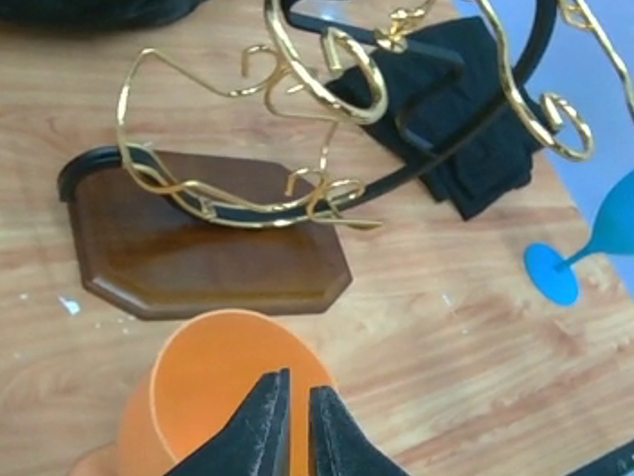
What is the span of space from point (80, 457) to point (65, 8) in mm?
302

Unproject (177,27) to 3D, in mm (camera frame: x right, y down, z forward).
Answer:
(-124, -185, 642)

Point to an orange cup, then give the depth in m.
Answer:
(190, 404), 0.310 m

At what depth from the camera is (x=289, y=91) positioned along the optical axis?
675mm

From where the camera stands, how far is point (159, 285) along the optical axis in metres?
0.46

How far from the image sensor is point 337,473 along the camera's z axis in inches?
3.61

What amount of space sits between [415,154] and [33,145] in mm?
357

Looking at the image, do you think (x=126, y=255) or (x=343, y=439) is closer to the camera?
(x=343, y=439)

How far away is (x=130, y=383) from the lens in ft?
1.41

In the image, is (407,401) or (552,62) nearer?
(407,401)

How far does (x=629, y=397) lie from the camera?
2.273 feet

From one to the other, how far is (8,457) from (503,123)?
59.4 cm

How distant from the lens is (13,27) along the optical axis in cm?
54.2

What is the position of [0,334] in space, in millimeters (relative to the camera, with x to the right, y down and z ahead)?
(-186, 56, 403)

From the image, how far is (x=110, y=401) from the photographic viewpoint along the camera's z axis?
41.6 centimetres

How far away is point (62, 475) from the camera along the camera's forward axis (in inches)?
14.80

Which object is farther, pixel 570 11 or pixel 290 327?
pixel 290 327

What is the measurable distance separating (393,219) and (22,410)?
0.38 metres
